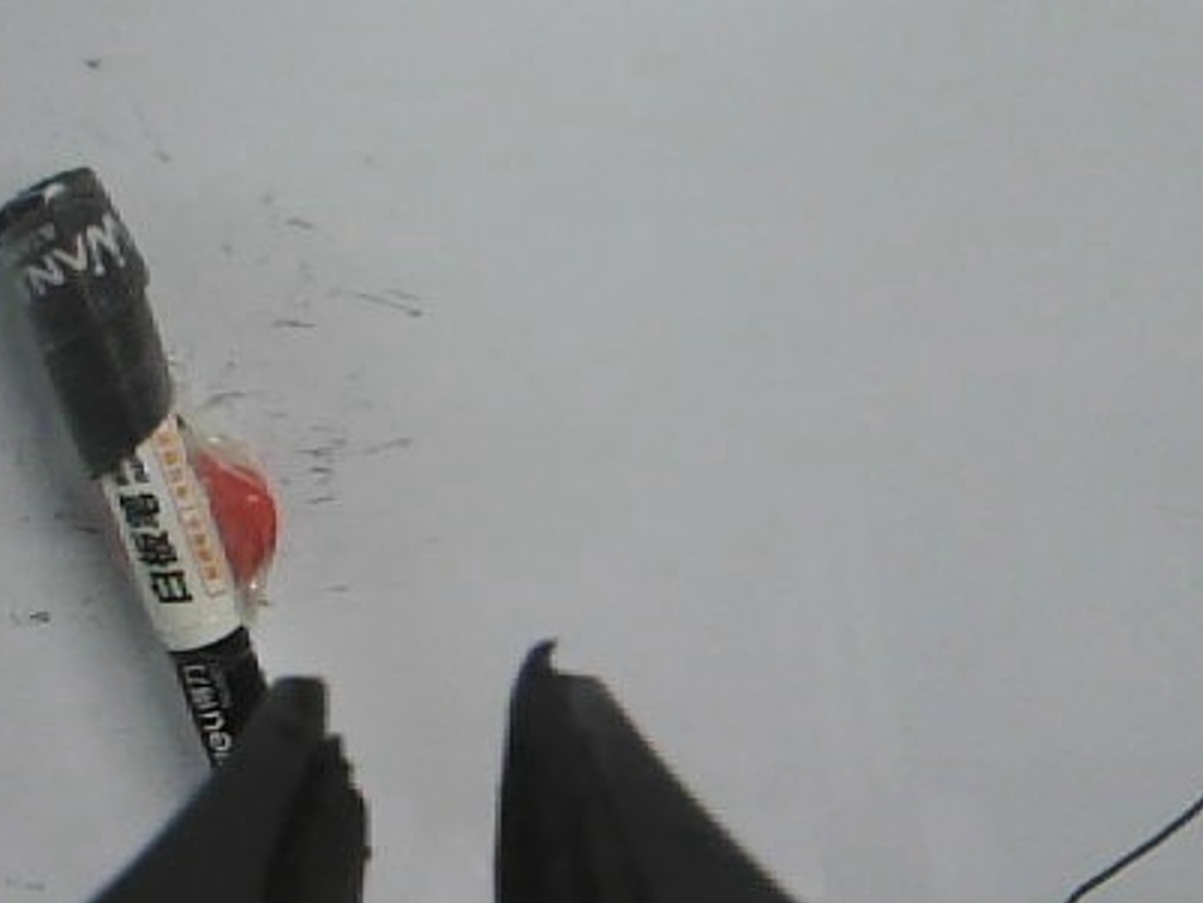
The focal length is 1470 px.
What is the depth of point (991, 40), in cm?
26.6
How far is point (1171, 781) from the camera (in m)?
0.318
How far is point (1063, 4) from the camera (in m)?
0.266
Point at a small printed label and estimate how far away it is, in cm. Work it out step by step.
Pixel: (154, 493)
Edge pixels: (138, 452), (211, 643)
Size in pixels = sqrt((211 - 138)^2 + (643 - 452)^2) = 204 px
Real size ≈ 3.6 cm
Depth = focal length * real size / size in pixels = 1470 * 3.6 / 204 = 25.9 cm
